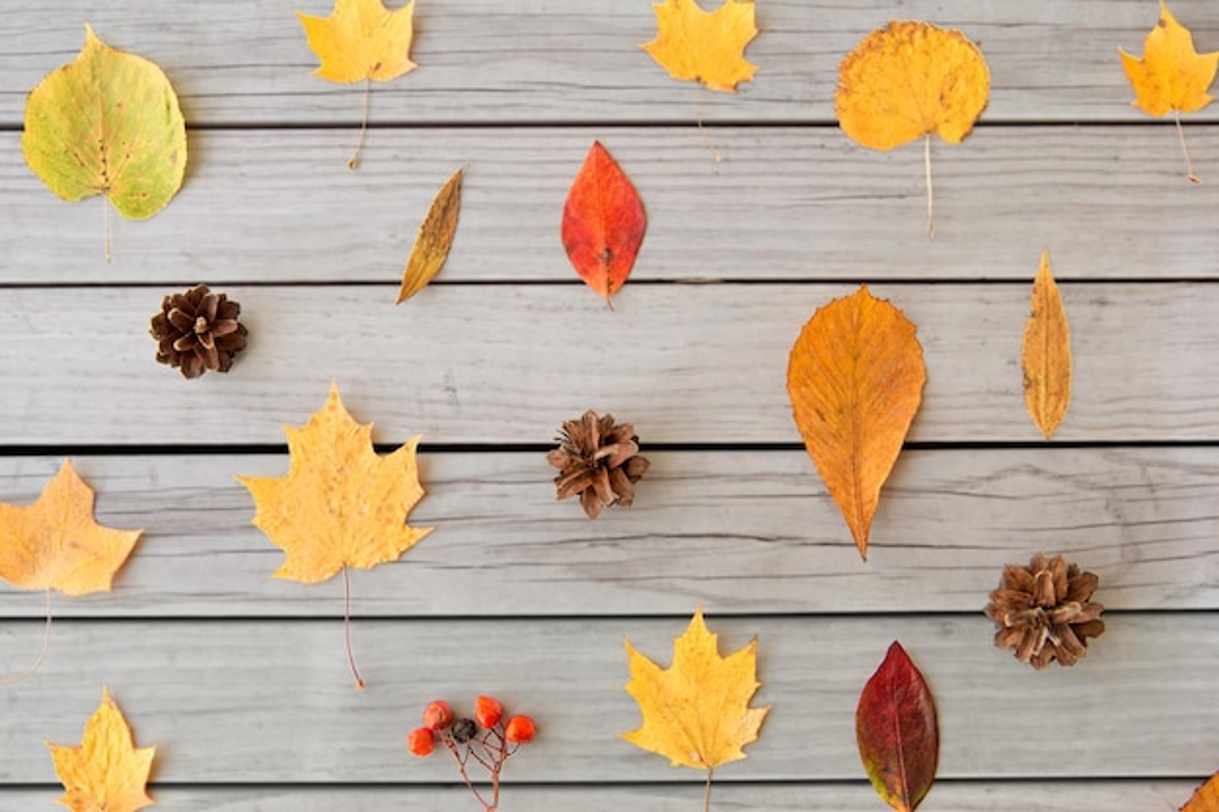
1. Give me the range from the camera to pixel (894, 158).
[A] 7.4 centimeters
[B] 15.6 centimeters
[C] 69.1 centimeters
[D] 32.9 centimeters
C
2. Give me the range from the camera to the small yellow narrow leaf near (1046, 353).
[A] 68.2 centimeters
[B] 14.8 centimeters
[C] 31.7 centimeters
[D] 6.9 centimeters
A
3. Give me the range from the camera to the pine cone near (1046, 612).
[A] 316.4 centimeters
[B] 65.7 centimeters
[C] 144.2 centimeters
B
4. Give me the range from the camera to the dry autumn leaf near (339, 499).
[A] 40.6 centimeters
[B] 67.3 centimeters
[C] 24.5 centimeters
B
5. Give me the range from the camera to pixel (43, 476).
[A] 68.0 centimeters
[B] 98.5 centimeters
A
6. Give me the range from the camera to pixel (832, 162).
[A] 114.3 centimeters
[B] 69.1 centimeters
B
